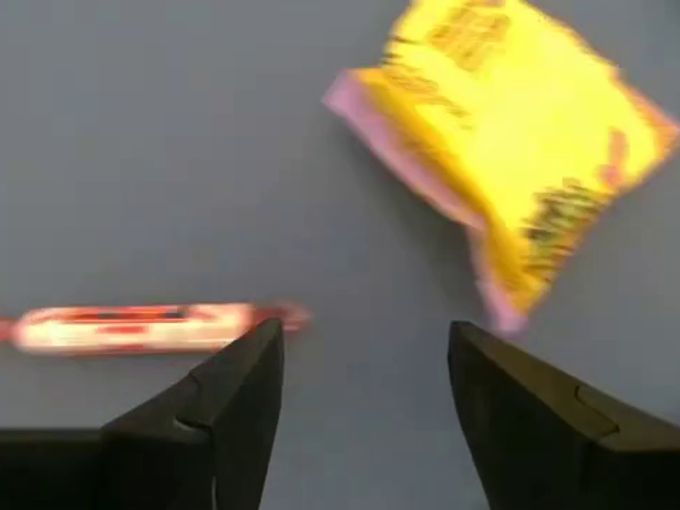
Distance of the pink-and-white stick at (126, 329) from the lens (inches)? 4.8 inches
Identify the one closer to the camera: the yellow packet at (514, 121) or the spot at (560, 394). the spot at (560, 394)
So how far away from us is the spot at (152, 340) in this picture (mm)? 121 millimetres
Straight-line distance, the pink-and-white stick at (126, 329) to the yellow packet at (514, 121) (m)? 0.111 metres
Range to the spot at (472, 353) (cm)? 9.2 centimetres
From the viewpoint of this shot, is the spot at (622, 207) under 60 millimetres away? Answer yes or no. no
